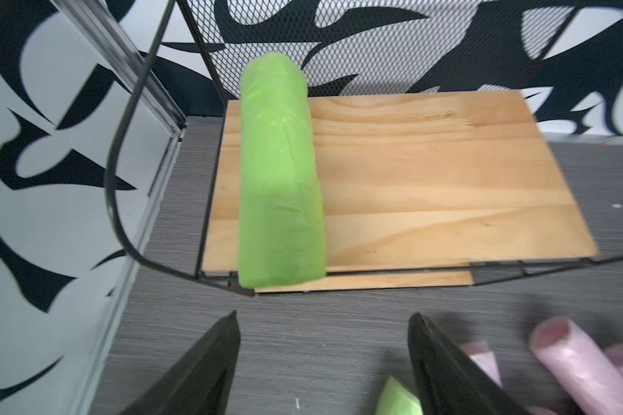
Question: Would a 0.05 m advance of the TCP along its approach vector fall short of the labelled pink roll at column 563, row 346?
Answer: yes

Question: How much approach distance remains between the fingertips and the green roll at column 282, row 222? In m, please.
Answer: Approximately 0.049 m.

Question: The labelled pink roll at column 563, row 346: how far above or below the gripper axis, as the wrist camera sees it? In m, please.
Answer: Go 0.154 m down.

Question: which direction should the robot hand go, and how much, to face the green roll at column 282, row 222 straight on
In m, please.
Answer: Jog 0.021 m to the left and 0.019 m up.

Question: Quick one: lateral offset from the jaws to the labelled pink roll at column 563, row 346? In m, please.
Answer: About 0.259 m to the right, I think.

